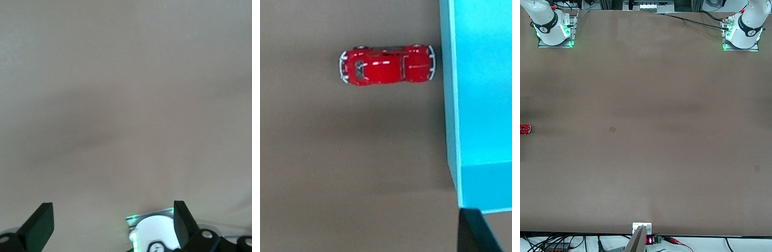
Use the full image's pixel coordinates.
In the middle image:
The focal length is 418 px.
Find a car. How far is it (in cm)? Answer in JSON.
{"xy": [388, 65], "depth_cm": 48.8}
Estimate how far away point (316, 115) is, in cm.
53.9
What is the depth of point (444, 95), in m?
0.537
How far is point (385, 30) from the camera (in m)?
0.520
